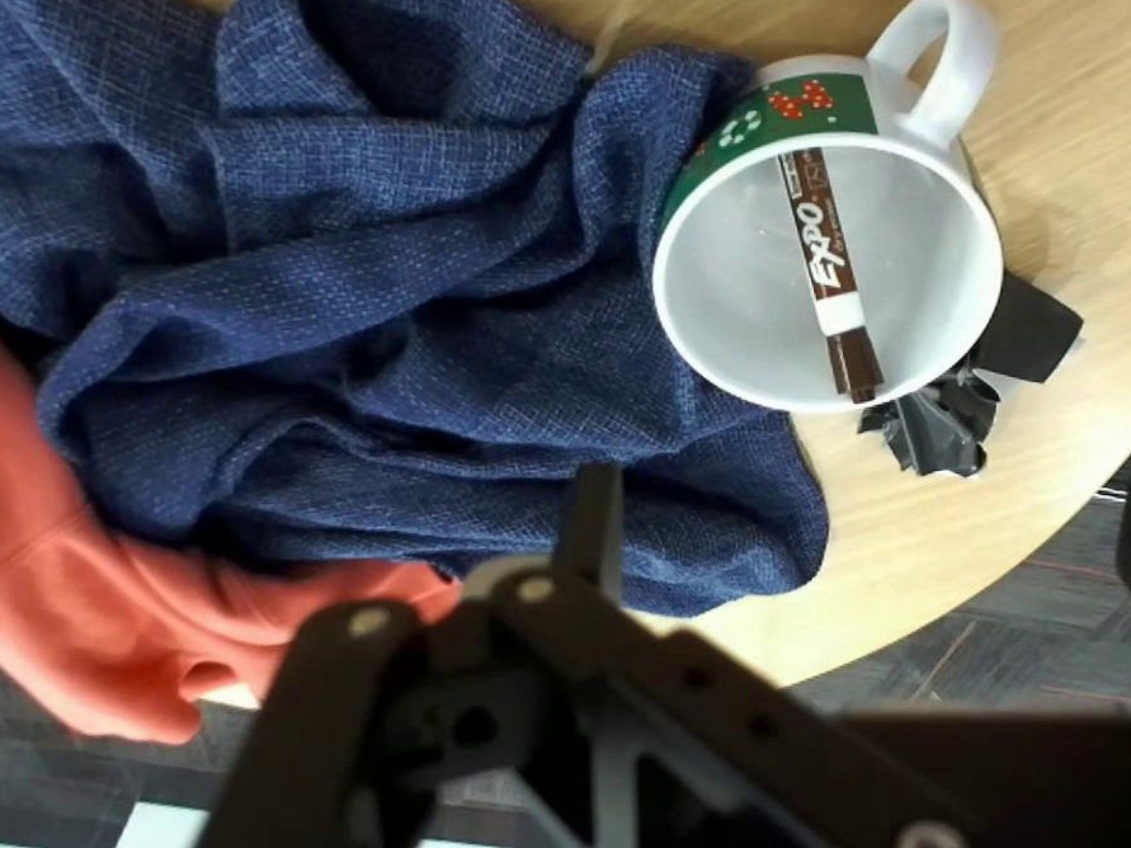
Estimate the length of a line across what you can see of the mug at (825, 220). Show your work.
Actual size ≈ 12.8 cm
Opposite edges: (822, 55), (830, 411)
Apparent size = √((830 - 822)² + (411 - 55)²) = 356 px
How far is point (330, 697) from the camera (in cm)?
9.5
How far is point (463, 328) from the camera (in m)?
0.397
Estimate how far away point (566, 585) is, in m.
0.116
